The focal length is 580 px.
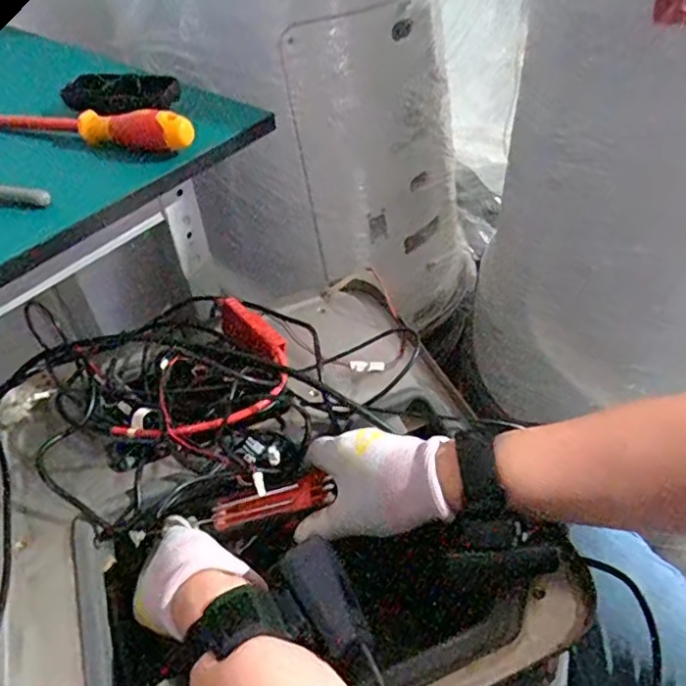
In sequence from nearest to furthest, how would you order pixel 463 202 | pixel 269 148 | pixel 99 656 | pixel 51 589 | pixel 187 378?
pixel 99 656 < pixel 51 589 < pixel 187 378 < pixel 269 148 < pixel 463 202

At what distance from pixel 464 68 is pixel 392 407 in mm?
919

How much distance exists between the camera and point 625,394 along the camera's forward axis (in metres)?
0.76

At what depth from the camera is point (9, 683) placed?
0.35 metres

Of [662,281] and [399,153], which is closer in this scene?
[662,281]

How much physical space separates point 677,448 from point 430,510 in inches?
5.95

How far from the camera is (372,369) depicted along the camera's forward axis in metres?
0.52

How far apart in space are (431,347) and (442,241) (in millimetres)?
205

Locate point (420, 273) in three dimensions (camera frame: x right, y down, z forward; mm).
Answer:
(139, -124, 1040)

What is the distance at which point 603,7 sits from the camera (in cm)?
50.9

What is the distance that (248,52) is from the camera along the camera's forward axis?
2.457 ft

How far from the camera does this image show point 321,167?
2.794 feet

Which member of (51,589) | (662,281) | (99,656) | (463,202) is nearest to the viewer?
(99,656)

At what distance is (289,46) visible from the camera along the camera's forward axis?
744 millimetres

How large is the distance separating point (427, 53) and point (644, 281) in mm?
449

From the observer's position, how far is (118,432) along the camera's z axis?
18.42 inches

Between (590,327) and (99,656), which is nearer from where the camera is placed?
(99,656)

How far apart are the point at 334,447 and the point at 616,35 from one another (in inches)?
17.23

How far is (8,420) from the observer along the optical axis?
1.648 ft

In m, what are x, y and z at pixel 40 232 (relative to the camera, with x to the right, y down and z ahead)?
(-0.298, -0.109, 0.574)

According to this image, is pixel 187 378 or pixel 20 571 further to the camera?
pixel 187 378

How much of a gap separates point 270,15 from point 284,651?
706 mm

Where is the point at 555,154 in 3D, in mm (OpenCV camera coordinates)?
(224, -199, 613)
